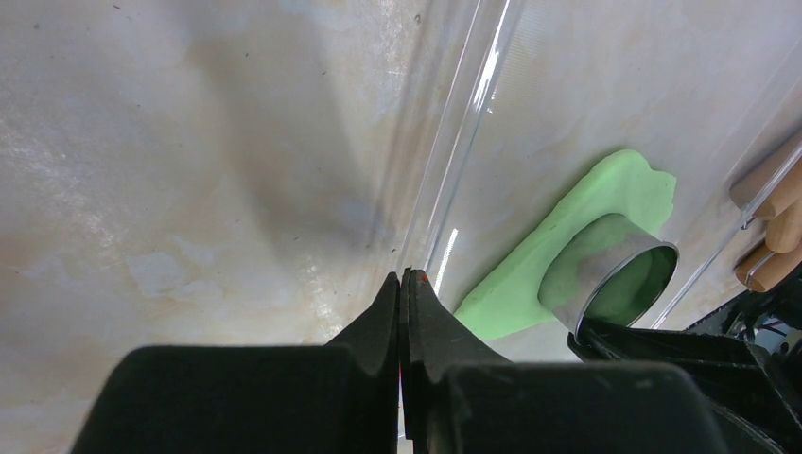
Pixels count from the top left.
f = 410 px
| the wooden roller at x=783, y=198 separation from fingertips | 29 cm |
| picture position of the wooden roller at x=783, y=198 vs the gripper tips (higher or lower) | higher |
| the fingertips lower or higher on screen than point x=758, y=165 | lower |
